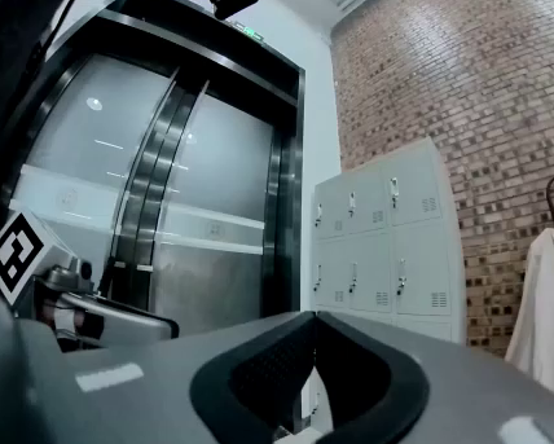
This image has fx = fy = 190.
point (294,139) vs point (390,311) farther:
point (294,139)
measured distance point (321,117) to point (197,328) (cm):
204
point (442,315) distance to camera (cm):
61
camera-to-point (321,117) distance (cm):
178
